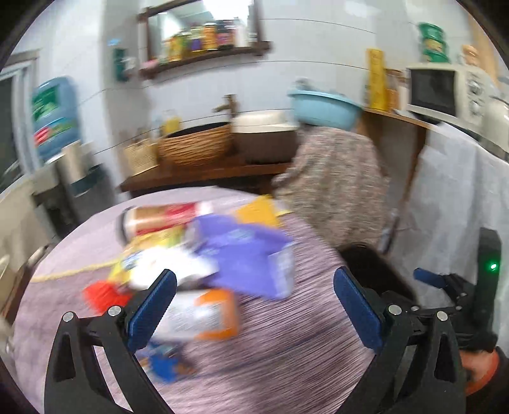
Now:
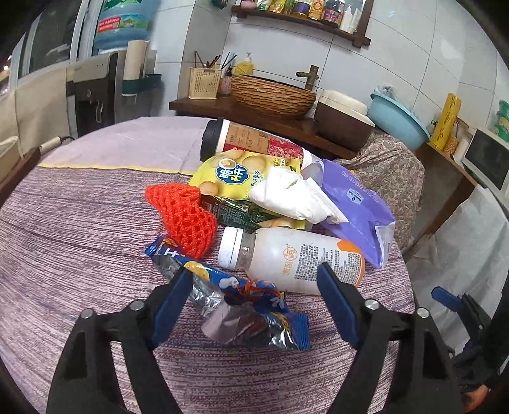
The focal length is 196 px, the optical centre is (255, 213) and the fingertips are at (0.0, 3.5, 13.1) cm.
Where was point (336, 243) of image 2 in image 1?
[195, 299]
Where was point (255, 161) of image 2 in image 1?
[146, 244]
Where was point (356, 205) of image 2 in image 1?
[243, 244]
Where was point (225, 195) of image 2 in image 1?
[125, 281]
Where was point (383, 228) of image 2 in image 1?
[277, 255]
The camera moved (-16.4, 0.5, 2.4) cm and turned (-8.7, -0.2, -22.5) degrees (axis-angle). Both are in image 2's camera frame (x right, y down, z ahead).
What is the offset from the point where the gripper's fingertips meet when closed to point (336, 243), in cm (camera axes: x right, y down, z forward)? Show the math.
Same point in image 1: (195, 299)
Lens distortion: too large to triangulate
Depth: about 17.3 cm
Right of the camera: about 7.7 cm
Down from the camera: about 2.8 cm
Offset = (right, down, depth) - fingertips = (7.7, 2.8, 17.3) - (0.0, 3.5, 13.1) = (7.7, -0.7, 4.2) cm
Between the fingers? no
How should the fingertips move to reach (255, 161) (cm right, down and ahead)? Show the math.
Same point in image 1: (146, 244)
Lens distortion: too large to triangulate
Depth: about 24.1 cm
Right of the camera: about 0.0 cm
Down from the camera: about -6.6 cm
Offset = (right, down, depth) - fingertips = (0.0, -6.6, 24.1) - (0.0, 3.5, 13.1) = (0.0, -10.1, 11.0) cm
Between the fingers? no
